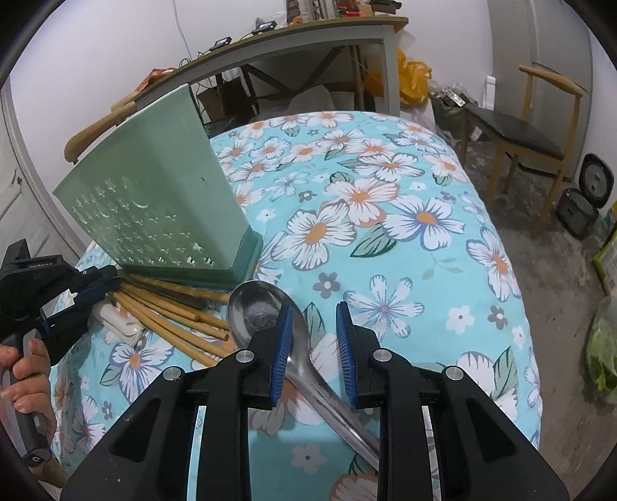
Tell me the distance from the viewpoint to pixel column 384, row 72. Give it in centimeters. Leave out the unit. 46.2
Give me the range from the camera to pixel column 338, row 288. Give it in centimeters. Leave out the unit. 15.3
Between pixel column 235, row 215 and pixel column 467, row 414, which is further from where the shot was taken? pixel column 235, row 215
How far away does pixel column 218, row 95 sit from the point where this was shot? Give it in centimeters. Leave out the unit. 118.7
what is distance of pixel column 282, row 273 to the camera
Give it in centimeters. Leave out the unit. 17.2
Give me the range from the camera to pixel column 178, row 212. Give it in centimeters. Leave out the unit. 11.8
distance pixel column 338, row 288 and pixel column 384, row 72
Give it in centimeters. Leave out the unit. 60.1
